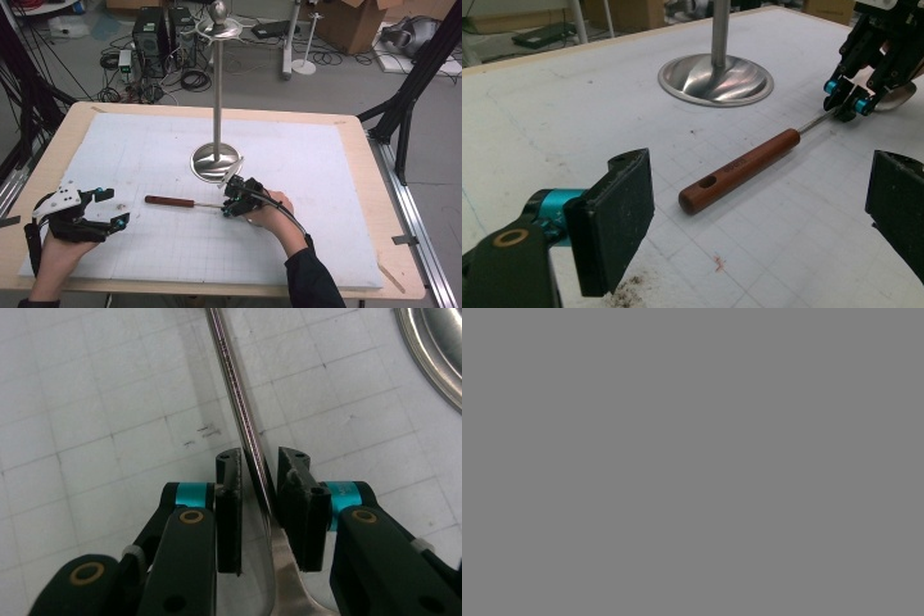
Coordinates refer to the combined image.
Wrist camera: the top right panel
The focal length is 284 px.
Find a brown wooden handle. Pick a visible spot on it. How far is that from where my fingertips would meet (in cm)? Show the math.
Where the fingertips would meet: at (756, 169), depth ≈ 11.4 cm
Brown wooden handle: at (739, 170), depth ≈ 22.4 cm
Forward = object depth - fingertip depth = 22.4 - 11.4 = 11.0 cm
Right of the fingertips ≈ -0.4 cm
Down from the fingertips ≈ 0.7 cm
Distance = sqrt(forward^2 + right^2 + down^2) = sqrt(11.0^2 + (-0.4)^2 + 0.7^2) = 11.0 cm
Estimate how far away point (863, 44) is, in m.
0.298
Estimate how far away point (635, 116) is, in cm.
29.2
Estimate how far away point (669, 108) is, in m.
0.307
